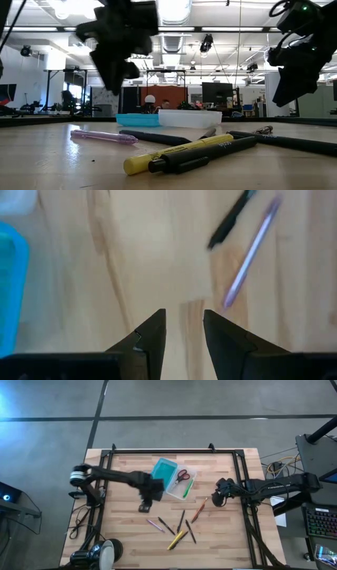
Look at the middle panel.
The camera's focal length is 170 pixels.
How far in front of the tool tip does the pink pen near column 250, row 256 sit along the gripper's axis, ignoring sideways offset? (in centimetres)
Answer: Close to 10.3 centimetres.
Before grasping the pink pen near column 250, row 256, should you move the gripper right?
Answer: Yes.
